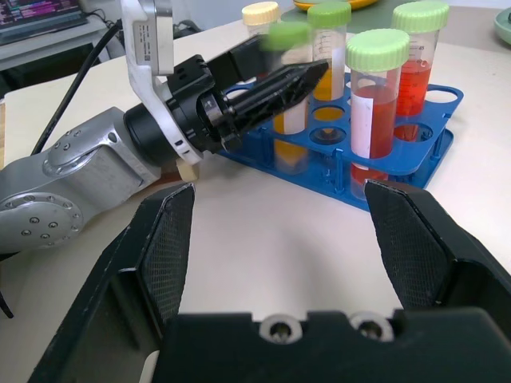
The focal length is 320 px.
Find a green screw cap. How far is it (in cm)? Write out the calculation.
Location: (377, 49)
Edges: (346, 50), (408, 50)
Span in pixels = 408 - 346 = 62 px
Real span ~ 3.1 cm
Depth = focal length * real span / span in pixels = 320 * 3.1 / 62 = 16.0 cm
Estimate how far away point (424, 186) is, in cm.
23.4
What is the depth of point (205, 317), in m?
0.052
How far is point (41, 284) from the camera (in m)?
0.219
